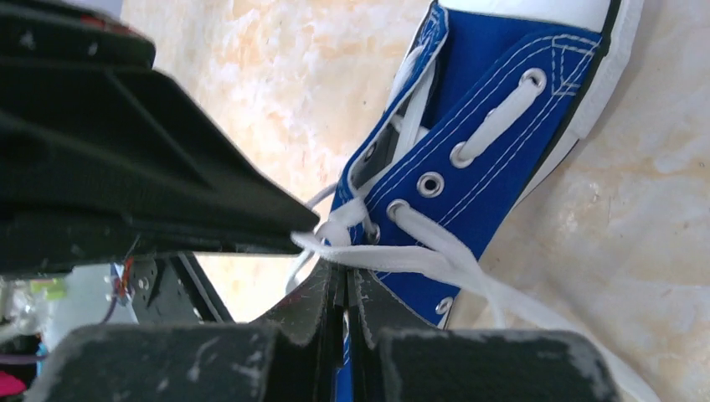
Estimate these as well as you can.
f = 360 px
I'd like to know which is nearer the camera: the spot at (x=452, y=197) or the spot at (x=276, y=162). The spot at (x=452, y=197)
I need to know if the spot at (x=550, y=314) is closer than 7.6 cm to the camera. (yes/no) No
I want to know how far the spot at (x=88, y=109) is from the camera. Approximately 10.5 cm
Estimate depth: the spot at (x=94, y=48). Approximately 10.6 cm
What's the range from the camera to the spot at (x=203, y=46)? Approximately 37.0 cm
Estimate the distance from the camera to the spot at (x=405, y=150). Approximately 14.4 cm
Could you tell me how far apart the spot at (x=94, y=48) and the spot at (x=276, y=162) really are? Approximately 18.5 cm
